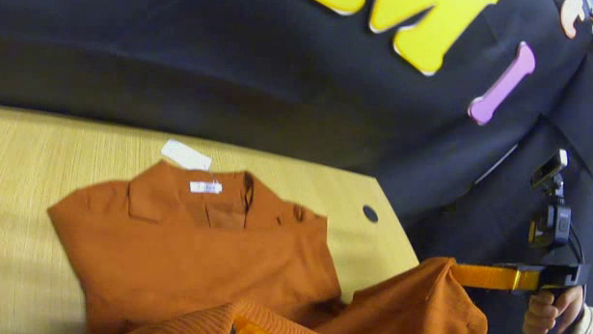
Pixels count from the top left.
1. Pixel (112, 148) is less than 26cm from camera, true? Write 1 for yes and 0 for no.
0
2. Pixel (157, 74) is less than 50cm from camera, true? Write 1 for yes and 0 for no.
1
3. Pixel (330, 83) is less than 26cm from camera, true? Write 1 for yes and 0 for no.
0
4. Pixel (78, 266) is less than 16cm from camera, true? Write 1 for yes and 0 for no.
0
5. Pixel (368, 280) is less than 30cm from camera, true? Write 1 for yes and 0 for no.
0
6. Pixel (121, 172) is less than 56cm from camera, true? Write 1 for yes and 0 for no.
1
